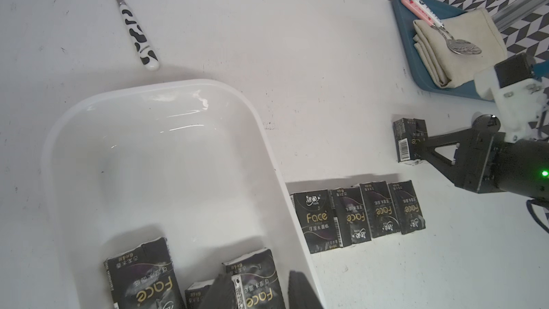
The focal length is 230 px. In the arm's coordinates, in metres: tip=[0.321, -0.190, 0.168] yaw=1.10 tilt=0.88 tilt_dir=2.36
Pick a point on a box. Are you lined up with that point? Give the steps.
Box: pixel (402, 192)
Where the gripper would land, going straight down: (188, 248)
Offset right in the picture ≈ 0.284 m
Offset up in the picture ≈ 0.062 m
Picture right, in the arm's axes = (cos(yaw), sin(yaw)) = (cos(1.10), sin(1.10)) = (0.454, 0.891)
Picture up, in the arm's axes = (-sin(yaw), cos(yaw)) = (-0.891, 0.454)
Move = offset right * picture right + offset up * picture up = 0.284 * (0.454, 0.891) + 0.062 * (-0.891, 0.454) = (0.074, 0.281) m
New position = tip + move = (0.321, -0.190) + (0.074, 0.281) = (0.395, 0.091) m
Length of the move = sqrt(0.074^2 + 0.281^2) = 0.291 m
Lined up (within 0.02 m)? 0.291 >= 0.02, so no
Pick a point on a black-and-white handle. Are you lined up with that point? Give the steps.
Black-and-white handle: pixel (146, 52)
Where the gripper would land, going straight down: (188, 248)
Offset right in the picture ≈ -0.065 m
Offset up in the picture ≈ 0.195 m
Picture right, in the arm's axes = (cos(yaw), sin(yaw)) = (cos(1.10), sin(1.10)) = (0.454, 0.891)
Picture up, in the arm's axes = (-sin(yaw), cos(yaw)) = (-0.891, 0.454)
Move = offset right * picture right + offset up * picture up = -0.065 * (0.454, 0.891) + 0.195 * (-0.891, 0.454) = (-0.203, 0.031) m
New position = tip + move = (0.321, -0.190) + (-0.203, 0.031) = (0.118, -0.159) m
Length of the move = sqrt((-0.203)^2 + 0.031^2) = 0.205 m
Lined up (within 0.02 m)? 0.205 >= 0.02, so no
